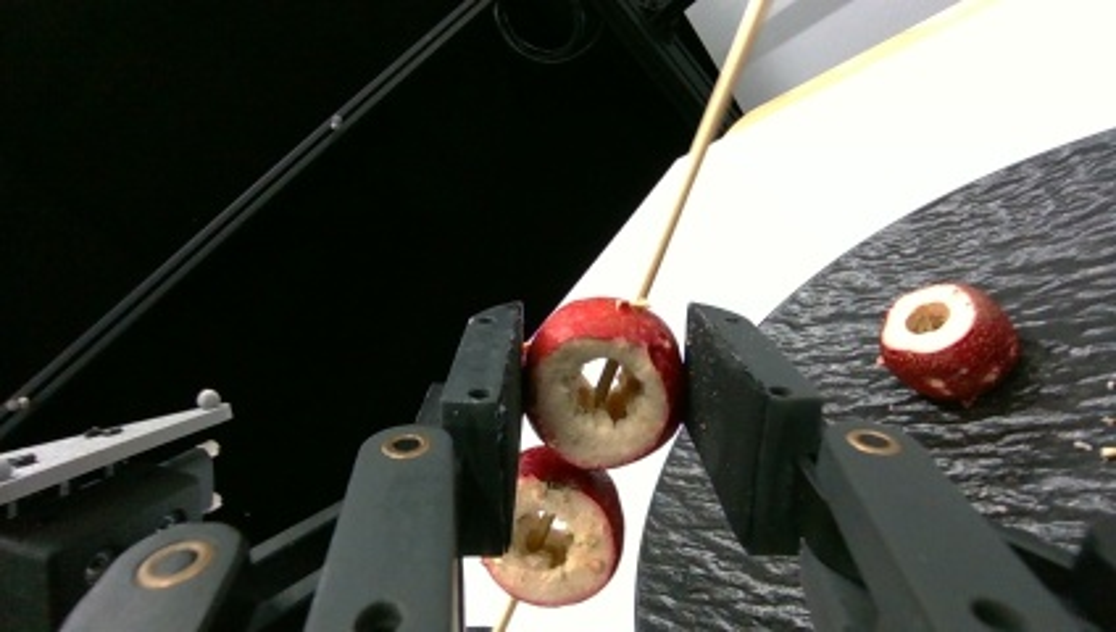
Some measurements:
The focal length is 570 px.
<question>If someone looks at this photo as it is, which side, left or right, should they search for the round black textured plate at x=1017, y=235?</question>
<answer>right</answer>
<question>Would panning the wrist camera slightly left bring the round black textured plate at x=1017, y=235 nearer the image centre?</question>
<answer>no</answer>
